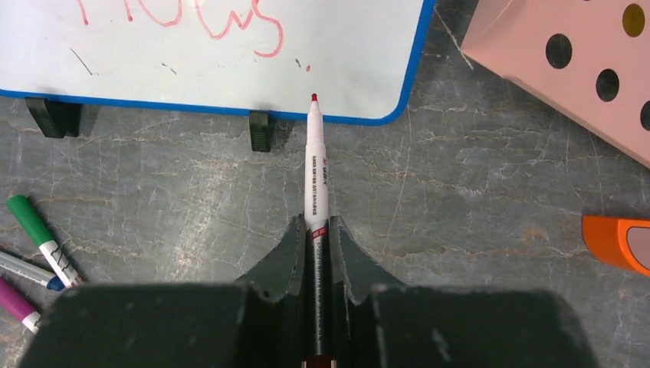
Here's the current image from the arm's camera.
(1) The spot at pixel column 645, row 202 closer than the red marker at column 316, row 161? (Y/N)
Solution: N
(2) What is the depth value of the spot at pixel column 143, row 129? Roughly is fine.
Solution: approx. 0.25 metres
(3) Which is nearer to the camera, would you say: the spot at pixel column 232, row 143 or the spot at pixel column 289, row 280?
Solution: the spot at pixel column 289, row 280
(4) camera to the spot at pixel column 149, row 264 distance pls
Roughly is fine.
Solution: approx. 0.25 metres
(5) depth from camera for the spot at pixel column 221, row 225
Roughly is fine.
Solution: approx. 0.25 metres
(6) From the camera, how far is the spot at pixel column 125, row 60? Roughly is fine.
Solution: approx. 0.21 metres
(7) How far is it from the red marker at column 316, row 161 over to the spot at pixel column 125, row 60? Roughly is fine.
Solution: approx. 0.15 metres
